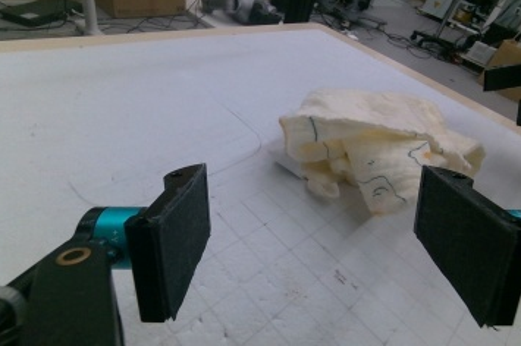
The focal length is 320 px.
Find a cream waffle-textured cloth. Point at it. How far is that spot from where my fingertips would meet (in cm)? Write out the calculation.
Where the fingertips would meet: pixel (309, 191), depth ≈ 11.4 cm
Cream waffle-textured cloth: pixel (364, 137), depth ≈ 20.8 cm
Forward = object depth - fingertip depth = 20.8 - 11.4 = 9.4 cm
Right of the fingertips ≈ 4.4 cm
Down from the fingertips ≈ -2.9 cm
Total distance = √(forward² + right² + down²) = √(9.4² + 4.4² + (-2.9)²) = 10.8 cm
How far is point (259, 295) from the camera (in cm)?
17.1
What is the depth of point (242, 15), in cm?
231.3
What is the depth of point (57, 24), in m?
1.801
